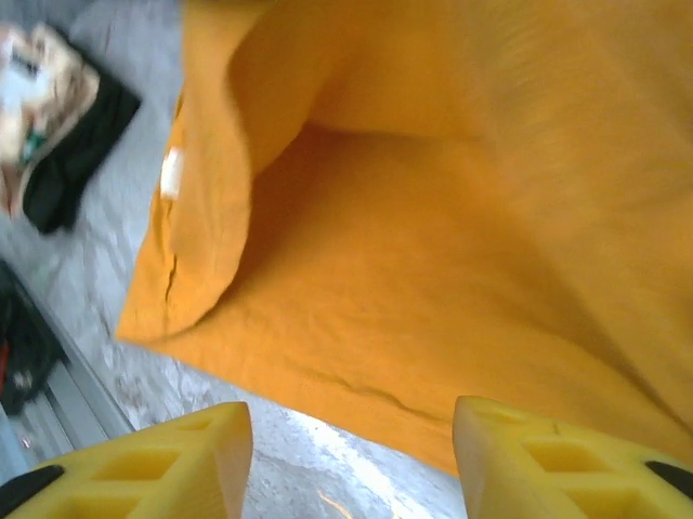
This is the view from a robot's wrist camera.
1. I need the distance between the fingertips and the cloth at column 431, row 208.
about 149 mm
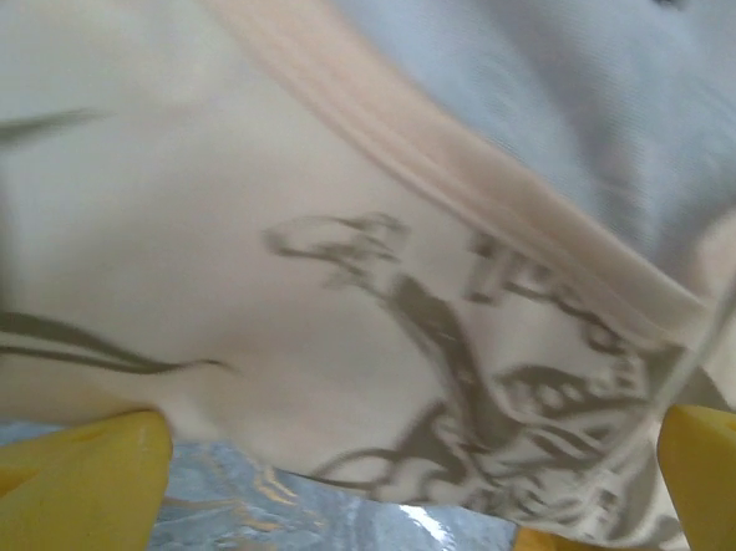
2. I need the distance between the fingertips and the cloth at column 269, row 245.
about 45 mm
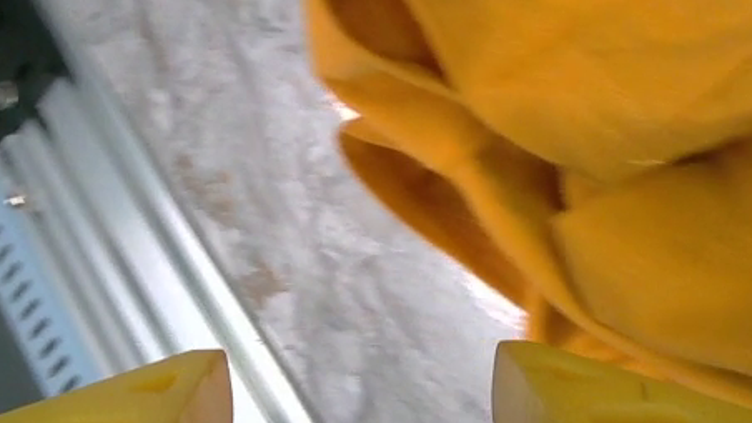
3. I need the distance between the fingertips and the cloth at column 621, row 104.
about 69 mm
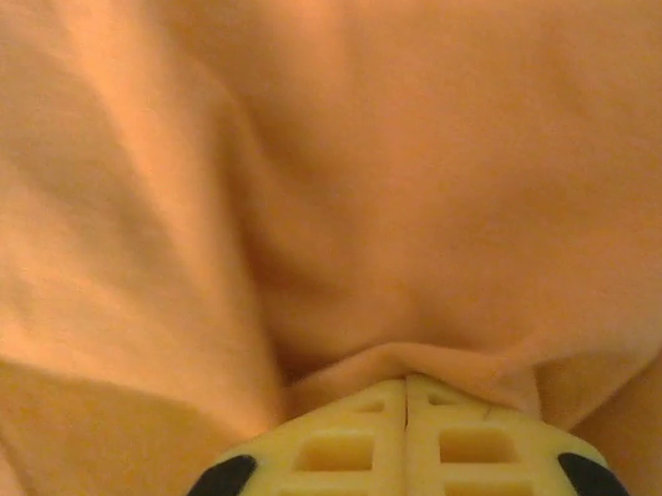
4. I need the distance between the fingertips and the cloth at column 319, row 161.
about 51 mm
